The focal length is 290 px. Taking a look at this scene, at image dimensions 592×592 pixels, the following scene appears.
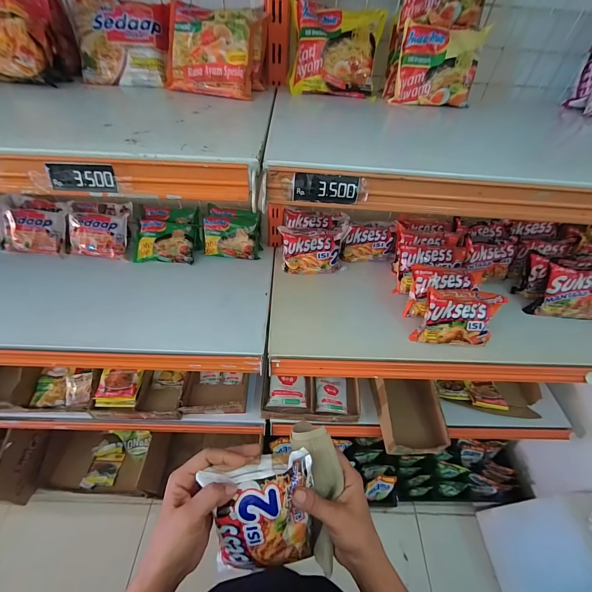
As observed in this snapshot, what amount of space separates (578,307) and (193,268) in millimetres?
870

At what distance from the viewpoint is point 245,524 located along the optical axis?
0.293m

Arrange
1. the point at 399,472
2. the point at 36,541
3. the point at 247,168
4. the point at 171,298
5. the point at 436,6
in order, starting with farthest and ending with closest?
the point at 36,541 > the point at 399,472 > the point at 171,298 > the point at 436,6 > the point at 247,168

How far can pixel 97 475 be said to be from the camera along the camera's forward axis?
3.556ft

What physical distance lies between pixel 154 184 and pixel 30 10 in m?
0.392

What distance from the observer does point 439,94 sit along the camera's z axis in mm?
466

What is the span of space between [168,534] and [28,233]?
2.492 ft

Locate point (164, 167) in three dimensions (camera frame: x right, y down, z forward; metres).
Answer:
(-0.127, -0.125, 0.283)

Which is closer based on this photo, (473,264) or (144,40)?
(144,40)

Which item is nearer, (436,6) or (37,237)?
(436,6)

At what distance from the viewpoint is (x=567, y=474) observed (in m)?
0.945

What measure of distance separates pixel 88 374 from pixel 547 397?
135.9 cm

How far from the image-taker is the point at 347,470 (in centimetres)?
34.0

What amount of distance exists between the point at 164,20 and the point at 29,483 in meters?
1.423

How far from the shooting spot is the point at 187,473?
0.298 metres

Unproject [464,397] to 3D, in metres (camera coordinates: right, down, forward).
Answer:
(0.494, 0.298, 0.851)

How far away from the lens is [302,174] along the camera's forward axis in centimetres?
28.6

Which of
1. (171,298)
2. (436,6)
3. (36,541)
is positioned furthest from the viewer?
(36,541)

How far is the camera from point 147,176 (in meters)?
0.286

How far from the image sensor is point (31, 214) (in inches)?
26.92

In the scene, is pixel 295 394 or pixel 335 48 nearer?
pixel 335 48

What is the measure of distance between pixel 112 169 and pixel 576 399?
127.0 cm

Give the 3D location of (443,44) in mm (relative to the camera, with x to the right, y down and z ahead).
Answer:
(219, -373, 432)
